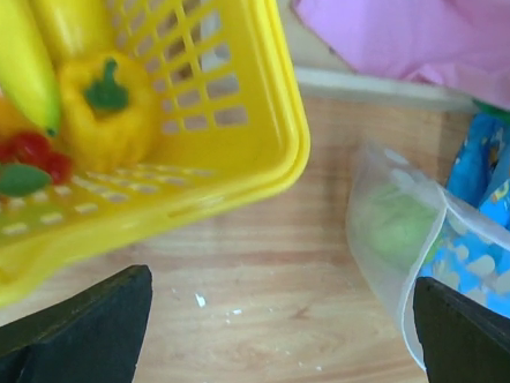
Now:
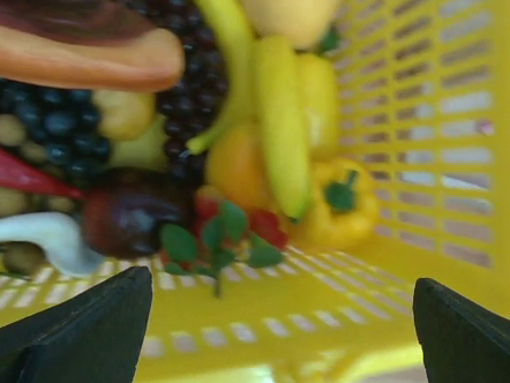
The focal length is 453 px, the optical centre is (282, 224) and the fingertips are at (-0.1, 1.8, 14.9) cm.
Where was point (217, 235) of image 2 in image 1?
out of view
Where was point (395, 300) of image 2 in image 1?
[155, 185]
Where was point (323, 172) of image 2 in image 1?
[77, 71]
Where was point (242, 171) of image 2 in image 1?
out of view
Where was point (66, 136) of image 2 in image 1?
out of view
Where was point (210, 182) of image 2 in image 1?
out of view
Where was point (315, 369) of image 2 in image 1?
out of view
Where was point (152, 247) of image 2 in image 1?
out of view
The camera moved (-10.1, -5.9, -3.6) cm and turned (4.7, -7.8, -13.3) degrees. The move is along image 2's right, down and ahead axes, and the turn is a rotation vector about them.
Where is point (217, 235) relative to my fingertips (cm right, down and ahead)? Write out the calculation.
Match in image 1: out of view, so can't triangulate
Estimated depth ≈ 32.1 cm
Right of the camera = (x - centre x) × depth / focal length = (217 - 282) × 32.1 / 453 = -4.6 cm
Down from the camera = (y - centre y) × depth / focal length = (235 - 224) × 32.1 / 453 = 0.8 cm
Offset = (right, down, depth) - fingertips = (-4.6, 0.8, 32.1) - (-0.1, 1.8, 14.9) = (-4.5, -1.0, 17.2) cm
Would closing now pinch that exact spot? no
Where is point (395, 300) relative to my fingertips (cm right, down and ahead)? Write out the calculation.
Match in image 1: (155, 185)
Lens distortion: small
Without the rotation = (155, 185) rotated by (-4.7, 7.8, 13.3) degrees = (227, 202)
Disparity in x = 227 - 395 = -168 px
Pixels from centre = 227 - 282 = -55 px
Depth = (focal length × move right - pixels from centre × move ahead) / disparity = (453 × (-10.1) - (-55) × (-3.6)) / (-168) = (-4575.3 - 198) / (-168) = -4773.3 / (-168) = 28.4 cm
Right of the camera = (x - centre x) × depth / focal length = (395 - 282) × 28.4 / 453 = 7.1 cm
Down from the camera = (y - centre y) × depth / focal length = (300 - 224) × 28.4 / 453 = 4.8 cm
Offset = (right, down, depth) - fingertips = (7.1, 4.8, 28.4) - (-0.1, 1.8, 14.9) = (7.2, 3.0, 13.5) cm
Would closing now pinch that exact spot? no
